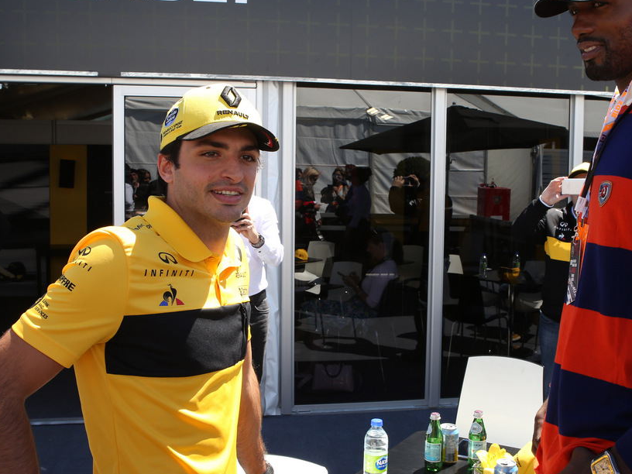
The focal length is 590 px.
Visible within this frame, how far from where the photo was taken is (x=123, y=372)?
128cm

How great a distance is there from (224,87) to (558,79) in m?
4.11

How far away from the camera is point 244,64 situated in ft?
14.8

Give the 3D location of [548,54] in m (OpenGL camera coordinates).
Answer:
(1.93, 1.51, -4.82)

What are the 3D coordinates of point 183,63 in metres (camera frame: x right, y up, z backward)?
(-0.99, 1.29, -4.45)

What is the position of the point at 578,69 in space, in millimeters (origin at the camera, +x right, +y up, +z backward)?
(2184, 1396, -4844)

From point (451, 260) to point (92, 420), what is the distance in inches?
162

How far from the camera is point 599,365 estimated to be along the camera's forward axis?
1.13 metres

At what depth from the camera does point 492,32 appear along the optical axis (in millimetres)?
4725

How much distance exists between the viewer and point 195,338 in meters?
1.35

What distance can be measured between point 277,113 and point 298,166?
0.45 metres

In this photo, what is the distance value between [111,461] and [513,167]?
4.53 meters

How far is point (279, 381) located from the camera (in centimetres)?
481

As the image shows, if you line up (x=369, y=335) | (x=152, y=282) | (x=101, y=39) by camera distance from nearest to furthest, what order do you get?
(x=152, y=282)
(x=101, y=39)
(x=369, y=335)

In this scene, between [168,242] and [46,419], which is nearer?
[168,242]

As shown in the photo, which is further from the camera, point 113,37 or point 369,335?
point 369,335

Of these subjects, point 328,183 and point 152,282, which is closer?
point 152,282

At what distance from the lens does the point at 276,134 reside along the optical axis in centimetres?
470

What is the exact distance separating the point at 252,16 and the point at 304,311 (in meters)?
2.35

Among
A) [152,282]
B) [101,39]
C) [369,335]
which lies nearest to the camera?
[152,282]

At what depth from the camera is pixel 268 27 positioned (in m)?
4.50

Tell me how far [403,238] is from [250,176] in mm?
3590

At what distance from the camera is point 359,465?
156 inches
